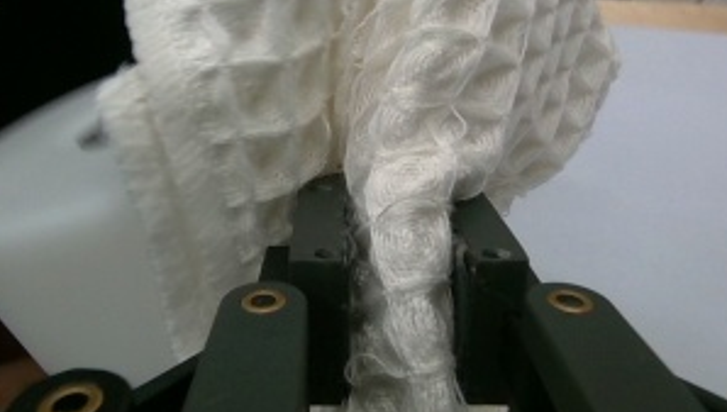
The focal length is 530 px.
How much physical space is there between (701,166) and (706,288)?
8.3 cm

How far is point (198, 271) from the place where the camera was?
0.318 ft

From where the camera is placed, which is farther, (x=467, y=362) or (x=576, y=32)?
(x=576, y=32)

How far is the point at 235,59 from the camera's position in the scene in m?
0.085

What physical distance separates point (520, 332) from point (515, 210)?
0.215 meters

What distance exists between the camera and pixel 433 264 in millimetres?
82

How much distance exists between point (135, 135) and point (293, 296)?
40mm

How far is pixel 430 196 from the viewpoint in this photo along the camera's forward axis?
0.084m

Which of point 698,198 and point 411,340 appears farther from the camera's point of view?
point 698,198

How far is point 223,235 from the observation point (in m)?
0.095

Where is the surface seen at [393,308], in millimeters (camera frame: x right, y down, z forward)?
(4, 15, 80)

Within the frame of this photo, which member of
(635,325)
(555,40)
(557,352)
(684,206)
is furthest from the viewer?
(684,206)

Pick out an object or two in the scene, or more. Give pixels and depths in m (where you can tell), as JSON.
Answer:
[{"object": "cloth", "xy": [364, 54], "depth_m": 0.092}, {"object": "bowl", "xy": [20, 227]}]

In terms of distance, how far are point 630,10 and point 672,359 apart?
0.347 metres

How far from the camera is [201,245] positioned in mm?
95

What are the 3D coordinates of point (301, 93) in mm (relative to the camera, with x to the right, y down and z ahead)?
(-11, -20, 92)

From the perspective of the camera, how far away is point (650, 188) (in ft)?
0.889

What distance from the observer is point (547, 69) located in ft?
0.374
